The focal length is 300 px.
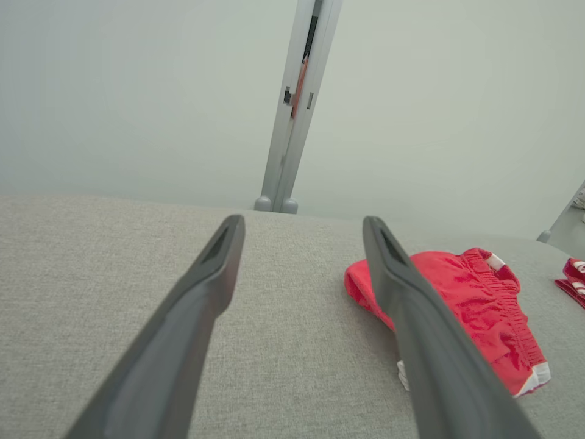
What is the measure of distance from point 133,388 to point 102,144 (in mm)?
668

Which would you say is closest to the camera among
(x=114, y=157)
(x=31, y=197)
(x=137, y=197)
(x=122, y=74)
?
(x=31, y=197)

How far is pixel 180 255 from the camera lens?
300 mm

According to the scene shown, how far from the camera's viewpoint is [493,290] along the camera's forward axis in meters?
0.24

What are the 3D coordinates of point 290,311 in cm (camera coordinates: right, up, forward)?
(-0.2, -8.3, 26.9)

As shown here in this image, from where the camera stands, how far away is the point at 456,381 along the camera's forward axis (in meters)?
0.06

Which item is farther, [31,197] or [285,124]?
[285,124]

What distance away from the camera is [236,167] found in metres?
0.67

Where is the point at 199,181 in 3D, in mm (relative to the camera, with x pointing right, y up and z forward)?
(-210, 87, 672)

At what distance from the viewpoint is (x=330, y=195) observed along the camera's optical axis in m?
0.77

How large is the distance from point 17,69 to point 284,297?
62.0 cm

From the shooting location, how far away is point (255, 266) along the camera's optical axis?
12.19 inches

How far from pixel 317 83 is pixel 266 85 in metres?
0.11

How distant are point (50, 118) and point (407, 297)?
2.332 feet

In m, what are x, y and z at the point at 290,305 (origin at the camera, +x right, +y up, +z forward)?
(-0.002, -0.078, 0.275)

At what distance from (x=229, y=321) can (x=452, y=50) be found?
71.6cm

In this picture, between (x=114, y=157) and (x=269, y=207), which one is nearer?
(x=114, y=157)

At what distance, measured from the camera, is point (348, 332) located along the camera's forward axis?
0.26 meters

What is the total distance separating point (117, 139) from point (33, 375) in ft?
1.70

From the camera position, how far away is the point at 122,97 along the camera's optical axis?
552mm

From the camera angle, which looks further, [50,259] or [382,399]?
[50,259]

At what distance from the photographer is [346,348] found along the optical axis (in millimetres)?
249

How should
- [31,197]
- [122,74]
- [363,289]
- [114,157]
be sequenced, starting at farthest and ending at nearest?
[114,157] > [122,74] > [31,197] > [363,289]
